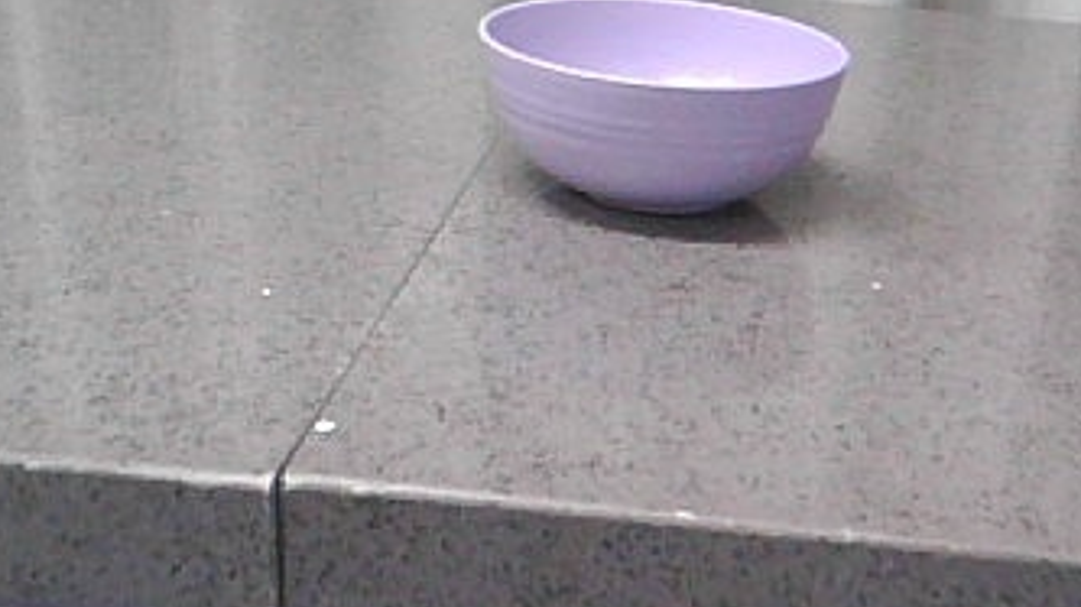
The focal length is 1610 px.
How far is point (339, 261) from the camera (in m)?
0.518
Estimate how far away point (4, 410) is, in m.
0.408
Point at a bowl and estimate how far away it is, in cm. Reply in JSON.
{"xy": [654, 105], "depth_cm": 53.1}
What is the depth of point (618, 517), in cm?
38.8
